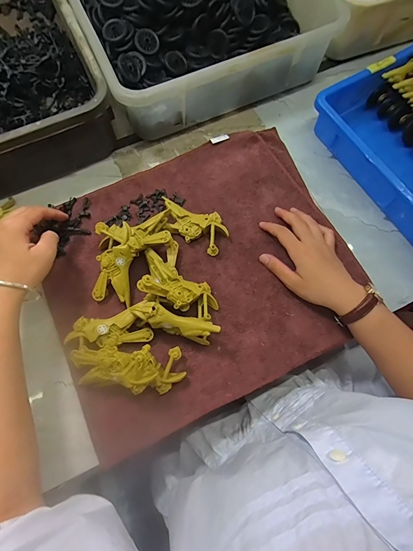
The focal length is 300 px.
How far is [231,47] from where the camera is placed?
47.6 cm

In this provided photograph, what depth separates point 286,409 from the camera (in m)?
0.36

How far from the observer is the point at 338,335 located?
1.248ft

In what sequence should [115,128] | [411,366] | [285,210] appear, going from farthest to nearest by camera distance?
[115,128], [285,210], [411,366]

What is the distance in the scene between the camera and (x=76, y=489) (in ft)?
1.33

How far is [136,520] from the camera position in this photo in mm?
413

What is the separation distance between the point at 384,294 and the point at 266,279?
162 mm

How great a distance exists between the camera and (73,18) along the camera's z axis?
40.3 centimetres

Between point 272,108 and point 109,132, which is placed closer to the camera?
point 109,132

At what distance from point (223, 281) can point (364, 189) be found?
0.26 meters

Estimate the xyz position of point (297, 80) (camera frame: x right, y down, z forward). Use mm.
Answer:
(147, -316, 487)

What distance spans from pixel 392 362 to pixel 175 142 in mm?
429

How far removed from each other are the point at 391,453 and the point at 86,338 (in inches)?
12.24

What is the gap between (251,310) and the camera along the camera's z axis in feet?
1.28

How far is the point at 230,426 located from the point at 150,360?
16.2 cm

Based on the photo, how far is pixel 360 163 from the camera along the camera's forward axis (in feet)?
1.38

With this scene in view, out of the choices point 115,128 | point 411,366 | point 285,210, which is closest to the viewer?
point 411,366

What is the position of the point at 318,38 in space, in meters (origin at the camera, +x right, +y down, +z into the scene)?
(0.155, -0.327, 0.414)

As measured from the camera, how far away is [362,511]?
0.18 metres

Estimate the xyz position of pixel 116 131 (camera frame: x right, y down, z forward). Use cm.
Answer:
(-14.1, -22.6, 47.1)

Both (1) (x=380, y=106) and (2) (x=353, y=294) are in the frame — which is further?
(1) (x=380, y=106)

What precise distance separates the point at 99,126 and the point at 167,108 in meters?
0.10
